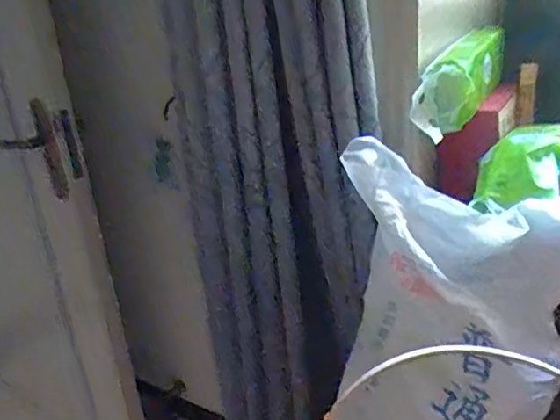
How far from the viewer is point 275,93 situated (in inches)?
42.55

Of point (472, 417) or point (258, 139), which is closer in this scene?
point (472, 417)

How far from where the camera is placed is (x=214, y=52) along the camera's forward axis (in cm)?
92.8

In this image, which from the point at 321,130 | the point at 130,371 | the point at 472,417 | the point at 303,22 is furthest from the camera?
the point at 130,371

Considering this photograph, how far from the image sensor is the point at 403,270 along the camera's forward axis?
37.02 inches

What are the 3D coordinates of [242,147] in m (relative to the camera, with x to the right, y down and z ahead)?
(-0.072, -0.120, 1.144)

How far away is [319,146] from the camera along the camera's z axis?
3.766ft

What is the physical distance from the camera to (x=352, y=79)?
1.012m

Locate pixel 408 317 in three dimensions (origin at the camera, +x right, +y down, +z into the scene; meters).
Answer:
(0.212, 0.178, 1.001)

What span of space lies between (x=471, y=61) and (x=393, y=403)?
23.26 inches

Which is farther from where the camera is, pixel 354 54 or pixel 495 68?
pixel 495 68

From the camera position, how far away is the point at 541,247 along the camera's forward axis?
2.987 ft

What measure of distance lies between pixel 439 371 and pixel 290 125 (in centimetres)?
51.5

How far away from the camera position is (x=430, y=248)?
2.975 feet

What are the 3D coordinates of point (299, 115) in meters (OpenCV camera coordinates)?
(0.036, -0.174, 1.106)

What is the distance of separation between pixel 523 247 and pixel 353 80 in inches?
14.98

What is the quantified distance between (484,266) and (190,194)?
22.27 inches

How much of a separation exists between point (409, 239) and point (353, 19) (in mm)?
362

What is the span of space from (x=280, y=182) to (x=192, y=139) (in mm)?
207

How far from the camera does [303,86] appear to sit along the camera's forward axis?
1063mm

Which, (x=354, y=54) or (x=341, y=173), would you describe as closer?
(x=354, y=54)

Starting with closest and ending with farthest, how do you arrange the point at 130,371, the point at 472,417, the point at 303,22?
the point at 472,417 → the point at 303,22 → the point at 130,371

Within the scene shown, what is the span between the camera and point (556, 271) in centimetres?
92.6
